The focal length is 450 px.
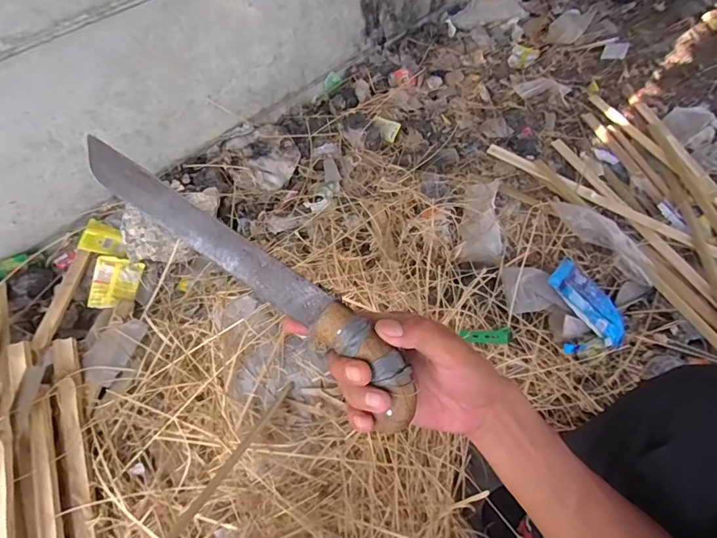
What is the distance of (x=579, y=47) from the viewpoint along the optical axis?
150.0 centimetres

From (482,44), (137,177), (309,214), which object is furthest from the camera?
(482,44)

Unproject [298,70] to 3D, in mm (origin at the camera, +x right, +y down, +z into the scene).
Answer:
(-172, -570, 1286)

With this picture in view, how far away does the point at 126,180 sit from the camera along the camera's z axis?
351 mm

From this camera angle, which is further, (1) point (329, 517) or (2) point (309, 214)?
(2) point (309, 214)

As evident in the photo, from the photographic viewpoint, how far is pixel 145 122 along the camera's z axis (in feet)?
3.45

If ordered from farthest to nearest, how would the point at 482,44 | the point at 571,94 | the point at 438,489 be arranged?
the point at 482,44 → the point at 571,94 → the point at 438,489

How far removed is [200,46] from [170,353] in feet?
2.28

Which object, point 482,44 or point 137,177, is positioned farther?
point 482,44

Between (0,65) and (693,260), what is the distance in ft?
4.76

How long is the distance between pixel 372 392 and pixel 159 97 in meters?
1.01

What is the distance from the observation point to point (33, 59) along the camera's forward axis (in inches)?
32.87

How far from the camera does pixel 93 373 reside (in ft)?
2.95

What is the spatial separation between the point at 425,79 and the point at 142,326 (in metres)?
1.12

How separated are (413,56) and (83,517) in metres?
1.48

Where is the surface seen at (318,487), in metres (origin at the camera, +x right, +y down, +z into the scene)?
(-0.068, 0.373, 0.763)

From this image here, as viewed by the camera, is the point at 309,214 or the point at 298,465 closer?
the point at 298,465

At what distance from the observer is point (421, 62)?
1.48 meters

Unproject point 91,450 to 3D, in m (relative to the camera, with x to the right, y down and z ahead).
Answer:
(-0.485, 0.329, 0.813)

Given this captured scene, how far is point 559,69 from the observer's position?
1.45 m

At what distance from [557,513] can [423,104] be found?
1.26 metres

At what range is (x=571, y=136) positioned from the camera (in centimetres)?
126.1

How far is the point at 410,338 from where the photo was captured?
307mm
